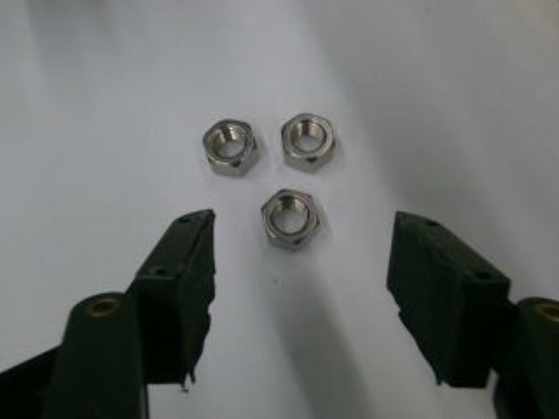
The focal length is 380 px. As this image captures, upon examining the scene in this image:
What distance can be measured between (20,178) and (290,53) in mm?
139

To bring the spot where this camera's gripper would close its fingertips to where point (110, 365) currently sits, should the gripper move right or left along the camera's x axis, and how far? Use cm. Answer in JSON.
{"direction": "left", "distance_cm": 2.9}

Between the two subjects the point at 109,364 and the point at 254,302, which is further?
the point at 254,302

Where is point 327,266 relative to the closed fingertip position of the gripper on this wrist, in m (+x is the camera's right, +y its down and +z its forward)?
(0.014, 0.014, 0.038)

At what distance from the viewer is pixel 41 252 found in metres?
0.155

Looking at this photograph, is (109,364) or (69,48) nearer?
(109,364)

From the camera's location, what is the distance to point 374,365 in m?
0.138

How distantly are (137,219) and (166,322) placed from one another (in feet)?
0.323

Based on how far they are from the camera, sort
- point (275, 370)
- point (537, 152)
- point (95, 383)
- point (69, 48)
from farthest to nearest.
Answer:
point (69, 48) → point (537, 152) → point (275, 370) → point (95, 383)

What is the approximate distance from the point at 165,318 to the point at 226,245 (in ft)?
0.277

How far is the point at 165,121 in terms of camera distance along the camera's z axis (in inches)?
6.84

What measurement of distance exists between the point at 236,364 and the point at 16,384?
0.291 feet

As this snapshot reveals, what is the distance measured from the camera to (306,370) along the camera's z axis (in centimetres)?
13.8

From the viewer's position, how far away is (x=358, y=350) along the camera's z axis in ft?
0.459

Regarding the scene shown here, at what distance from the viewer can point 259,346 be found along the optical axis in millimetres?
141

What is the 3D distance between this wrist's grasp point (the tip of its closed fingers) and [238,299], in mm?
48

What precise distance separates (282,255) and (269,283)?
0.012 m

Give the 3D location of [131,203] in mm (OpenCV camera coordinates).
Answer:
(-64, -3, 161)

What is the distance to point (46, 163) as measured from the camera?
0.551ft

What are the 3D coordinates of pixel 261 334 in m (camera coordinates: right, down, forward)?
(-0.007, 0.047, 0.142)

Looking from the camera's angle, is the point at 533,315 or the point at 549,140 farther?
the point at 549,140

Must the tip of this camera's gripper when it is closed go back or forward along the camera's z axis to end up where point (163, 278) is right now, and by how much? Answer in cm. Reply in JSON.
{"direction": "back", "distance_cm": 4.4}

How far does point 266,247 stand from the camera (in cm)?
15.3

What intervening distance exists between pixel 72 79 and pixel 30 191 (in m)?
0.060

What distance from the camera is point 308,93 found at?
17.7cm

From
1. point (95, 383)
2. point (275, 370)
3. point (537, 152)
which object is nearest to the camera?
point (95, 383)

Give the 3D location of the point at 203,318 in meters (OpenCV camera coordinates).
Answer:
(-0.017, 0.025, 0.086)
